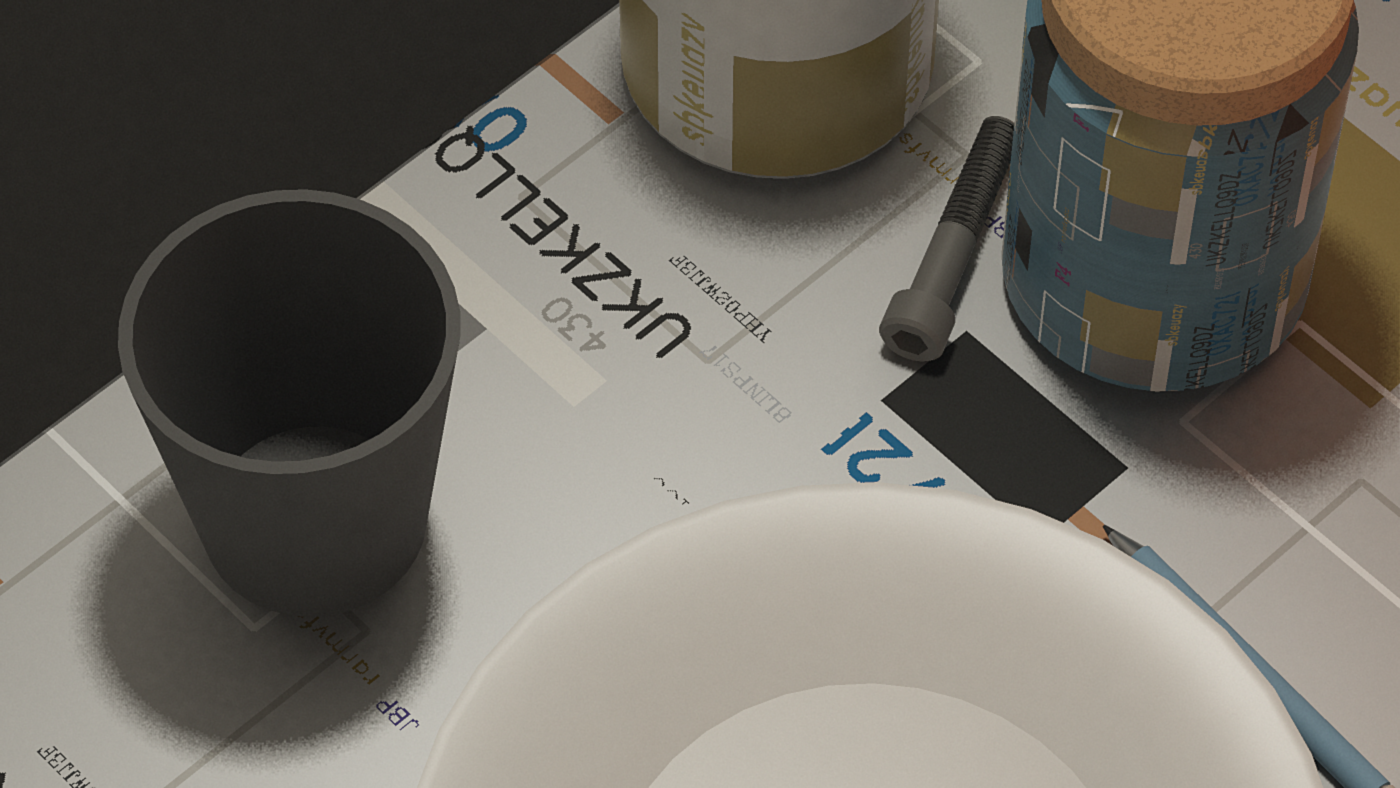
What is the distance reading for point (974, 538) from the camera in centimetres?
98.9

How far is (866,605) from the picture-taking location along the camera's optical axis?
0.987m

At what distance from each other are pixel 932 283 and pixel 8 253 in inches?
22.26

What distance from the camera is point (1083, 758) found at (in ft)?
3.189

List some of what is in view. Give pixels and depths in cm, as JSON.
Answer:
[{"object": "bolt", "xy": [949, 249], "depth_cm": 103.5}]

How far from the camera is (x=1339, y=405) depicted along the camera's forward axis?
1028mm

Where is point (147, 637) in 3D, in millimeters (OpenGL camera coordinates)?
(-120, -53, -994)

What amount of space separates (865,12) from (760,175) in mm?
60

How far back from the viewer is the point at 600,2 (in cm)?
170.3

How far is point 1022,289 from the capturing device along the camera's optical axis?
1.024 metres

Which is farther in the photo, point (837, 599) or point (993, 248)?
point (993, 248)

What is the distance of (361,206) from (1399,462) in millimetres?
241

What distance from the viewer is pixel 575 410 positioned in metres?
1.026

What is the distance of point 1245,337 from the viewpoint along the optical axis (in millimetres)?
1012

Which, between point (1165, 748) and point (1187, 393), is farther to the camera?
point (1187, 393)

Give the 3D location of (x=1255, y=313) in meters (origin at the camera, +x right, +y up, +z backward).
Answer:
(0.123, 0.018, -1.005)

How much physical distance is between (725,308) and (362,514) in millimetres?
124
